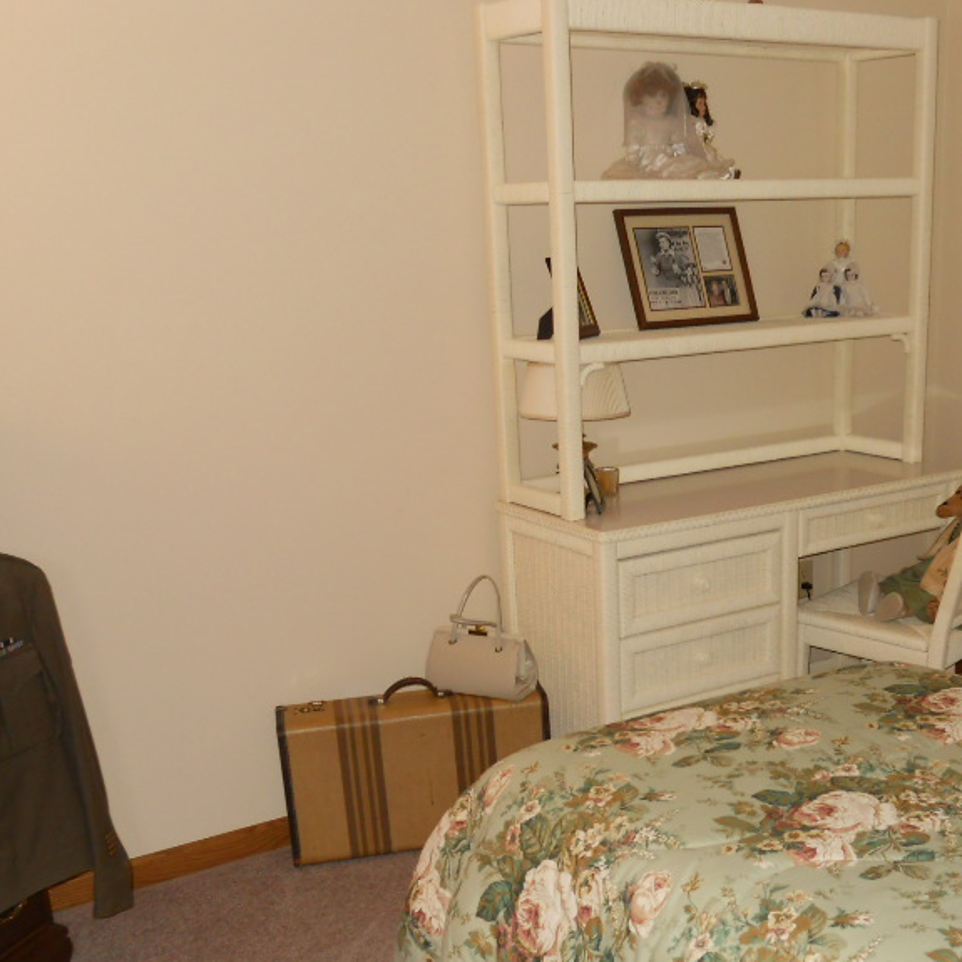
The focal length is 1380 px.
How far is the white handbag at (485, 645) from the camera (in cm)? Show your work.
Opposite edges: (483, 574), (483, 697)
Physical size ≈ 30.7 cm
Size in pixels = 697 - 574 = 123 px
Distance = focal length · physical size / size in pixels = 1380 · 30.7 / 123 = 344.4 cm
